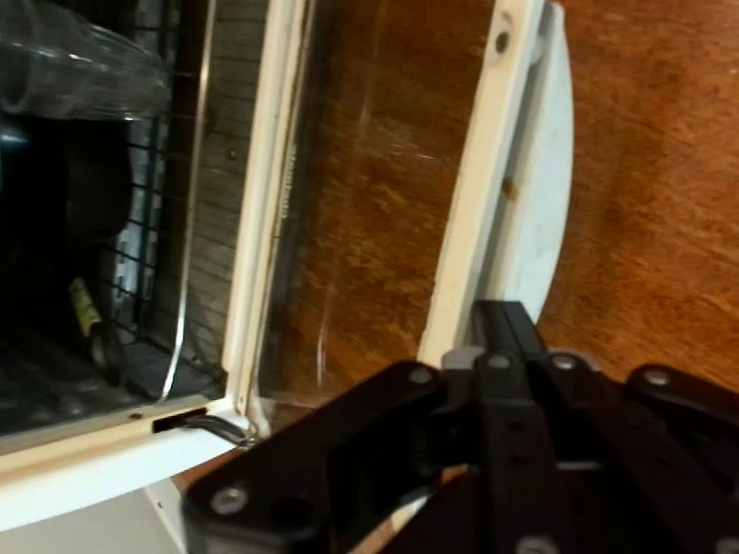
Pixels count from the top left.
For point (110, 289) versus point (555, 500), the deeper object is point (110, 289).
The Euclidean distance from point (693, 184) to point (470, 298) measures 10.6 centimeters.
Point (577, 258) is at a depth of 22.9 centimeters.
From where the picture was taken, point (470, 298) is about 16.2 centimeters away.
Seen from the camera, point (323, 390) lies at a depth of 31.6 centimeters.
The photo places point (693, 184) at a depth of 20.3 centimeters.
